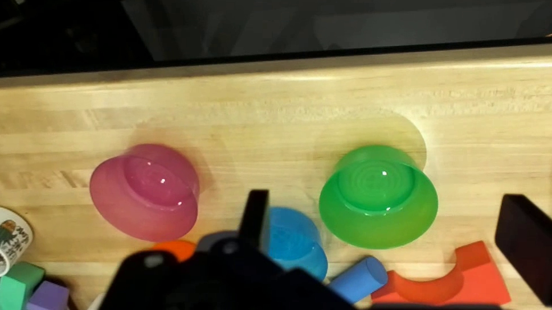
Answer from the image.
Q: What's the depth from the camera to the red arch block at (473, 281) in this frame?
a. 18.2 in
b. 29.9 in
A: a
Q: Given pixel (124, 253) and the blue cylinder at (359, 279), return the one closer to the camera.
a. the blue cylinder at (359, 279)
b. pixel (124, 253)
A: a
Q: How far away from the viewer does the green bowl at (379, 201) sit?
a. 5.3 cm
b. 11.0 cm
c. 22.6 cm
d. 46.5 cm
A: d
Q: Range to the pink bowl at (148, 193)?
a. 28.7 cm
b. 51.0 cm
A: b
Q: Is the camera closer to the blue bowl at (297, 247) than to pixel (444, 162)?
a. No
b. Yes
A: a
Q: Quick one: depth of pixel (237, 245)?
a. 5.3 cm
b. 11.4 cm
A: b
